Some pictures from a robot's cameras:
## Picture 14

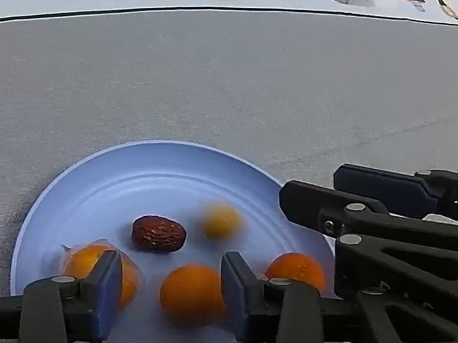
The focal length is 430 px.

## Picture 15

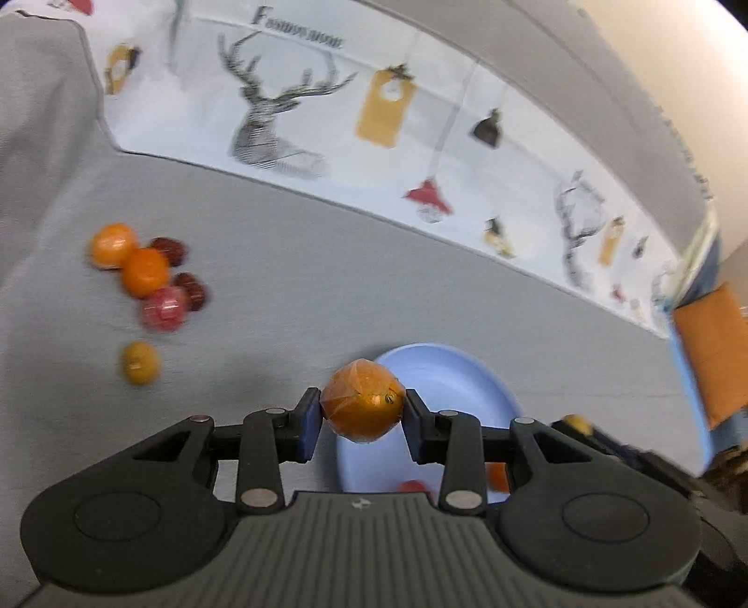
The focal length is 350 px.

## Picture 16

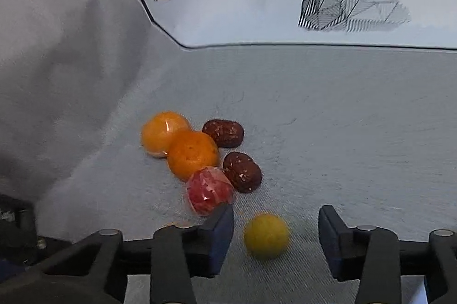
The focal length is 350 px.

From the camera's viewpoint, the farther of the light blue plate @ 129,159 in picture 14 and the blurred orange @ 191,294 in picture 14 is the light blue plate.
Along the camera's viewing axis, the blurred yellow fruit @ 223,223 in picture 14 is 0.28 metres out.
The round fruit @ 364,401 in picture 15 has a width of 0.03 metres.
